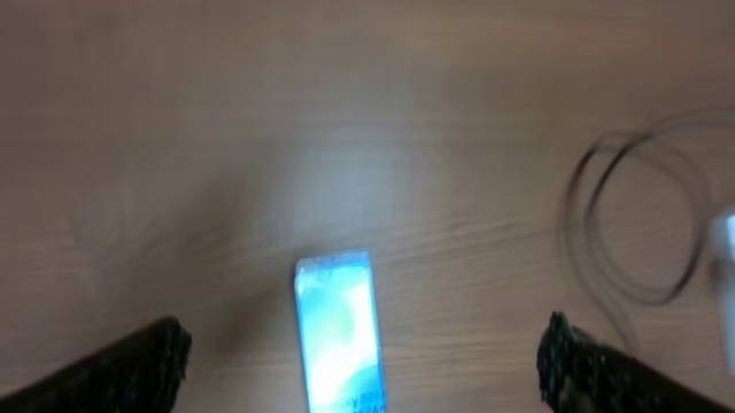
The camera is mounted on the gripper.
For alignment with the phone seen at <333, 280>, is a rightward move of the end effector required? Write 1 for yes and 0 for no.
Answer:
0
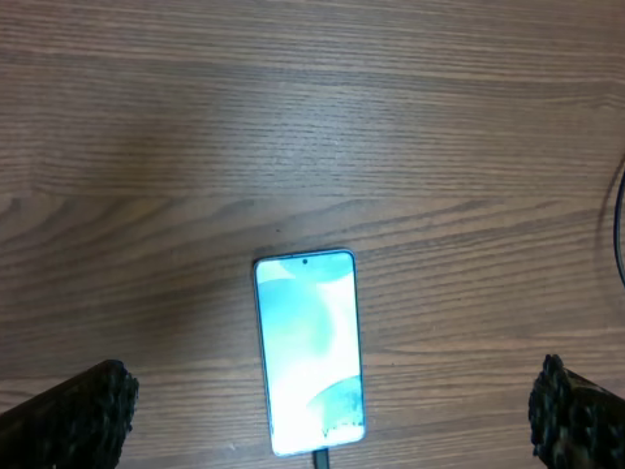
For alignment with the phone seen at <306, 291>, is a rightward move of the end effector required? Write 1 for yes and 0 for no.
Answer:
0
